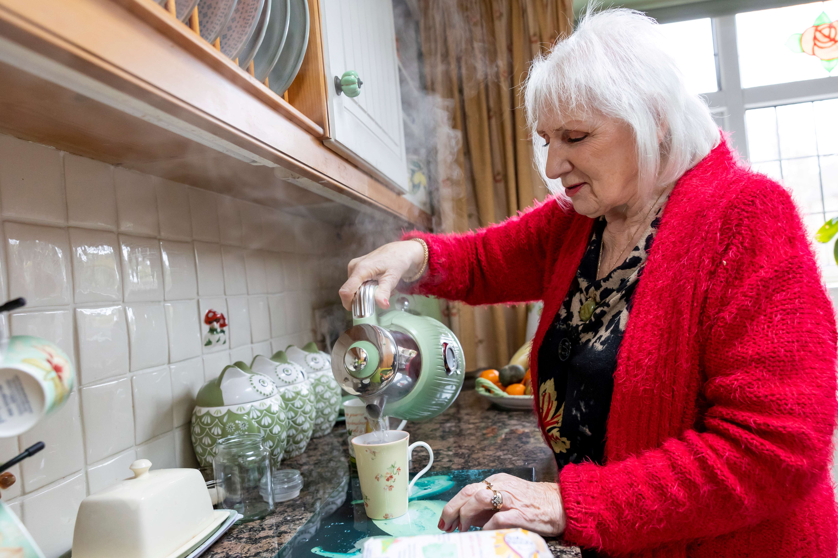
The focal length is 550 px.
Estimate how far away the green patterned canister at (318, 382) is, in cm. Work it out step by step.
Endpoints: (293, 345), (323, 435)
Real span: about 22.3 cm
Apparent span = sqrt((323 - 293)^2 + (435 - 345)^2) = 95 px
Distance from the camera = focal length * real span / apparent span = 550 * 22.3 / 95 = 129.1 cm
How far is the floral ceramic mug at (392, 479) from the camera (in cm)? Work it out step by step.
Endpoints: (391, 430), (391, 518)
Real span: about 12.8 cm
Apparent span = 518 - 430 = 88 px
Distance from the camera = focal length * real span / apparent span = 550 * 12.8 / 88 = 80.0 cm
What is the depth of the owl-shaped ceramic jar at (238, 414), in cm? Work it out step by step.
Endpoints: (268, 376), (200, 465)
Real span: about 19.9 cm
Apparent span = sqrt((268 - 200)^2 + (465 - 376)^2) = 112 px
Distance from the camera = focal length * real span / apparent span = 550 * 19.9 / 112 = 97.7 cm
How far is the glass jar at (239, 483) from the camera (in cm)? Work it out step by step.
Endpoints: (238, 435), (248, 521)
Real span: about 13.7 cm
Apparent span = sqrt((248 - 238)^2 + (521 - 435)^2) = 87 px
Distance from the camera = focal length * real span / apparent span = 550 * 13.7 / 87 = 86.6 cm
